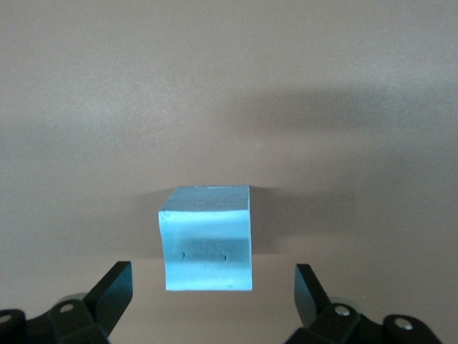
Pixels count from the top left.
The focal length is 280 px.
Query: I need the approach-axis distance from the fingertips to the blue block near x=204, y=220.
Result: 1.5 centimeters
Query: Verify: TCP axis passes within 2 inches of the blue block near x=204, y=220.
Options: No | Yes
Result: Yes
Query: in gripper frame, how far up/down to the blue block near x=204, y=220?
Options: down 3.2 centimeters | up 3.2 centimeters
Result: up 3.2 centimeters
